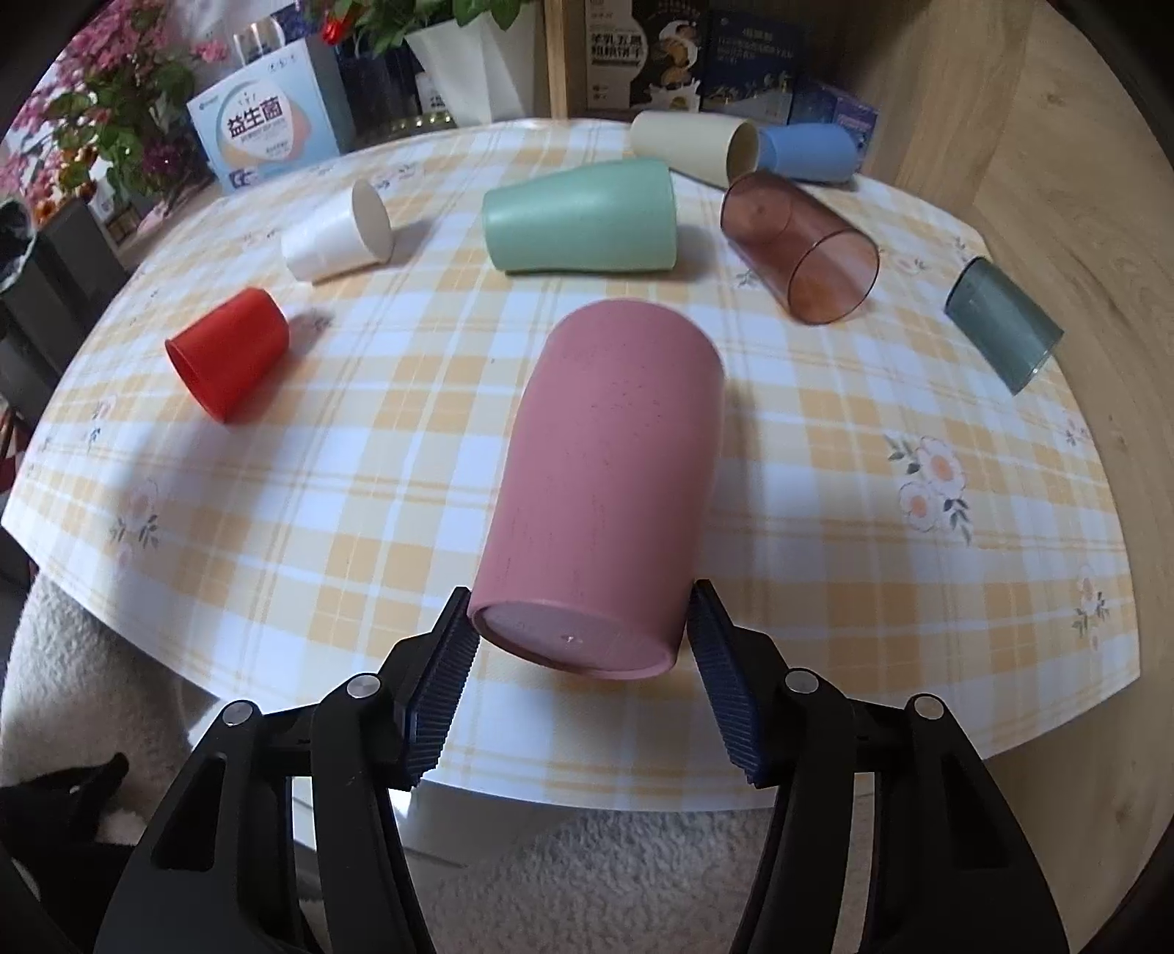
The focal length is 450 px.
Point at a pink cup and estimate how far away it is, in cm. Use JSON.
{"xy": [585, 574], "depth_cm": 9.6}
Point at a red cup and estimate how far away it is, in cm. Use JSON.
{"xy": [817, 263], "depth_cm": 19.8}
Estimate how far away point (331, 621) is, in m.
0.16
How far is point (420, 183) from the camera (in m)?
0.34
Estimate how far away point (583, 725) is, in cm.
14.4
